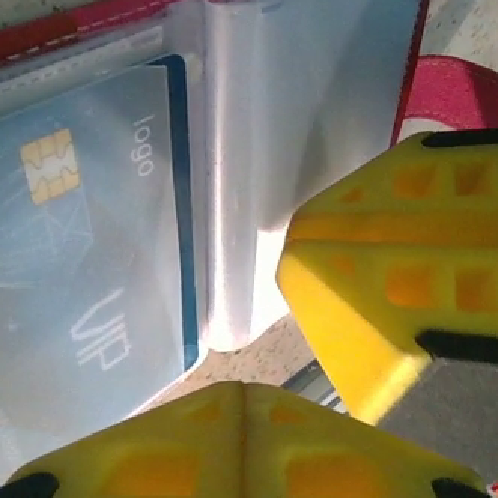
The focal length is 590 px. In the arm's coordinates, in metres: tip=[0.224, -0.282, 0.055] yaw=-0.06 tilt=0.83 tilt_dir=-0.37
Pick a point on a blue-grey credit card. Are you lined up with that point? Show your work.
Blue-grey credit card: at (41, 276)
Where the gripper would land, going straight down: (110, 294)
Gap right in the picture ~ -0.011 m
Gap up in the picture ~ 0.013 m
Picture right, in the arm's axes = (cos(yaw), sin(yaw)) = (cos(-0.06), sin(-0.06)) = (0.998, -0.060)
Picture up, in the arm's axes = (-sin(yaw), cos(yaw)) = (0.060, 0.998)
Move = gap right * picture right + gap up * picture up = -0.011 * (0.998, -0.060) + 0.013 * (0.060, 0.998) = (-0.010, 0.014) m
Goal = tip + move = (0.224, -0.282) + (-0.010, 0.014) = (0.214, -0.268) m
Length of the move = sqrt((-0.010)**2 + 0.014**2) = 0.017 m
Lined up (within 0.02 m)? 0.017 < 0.02, so yes
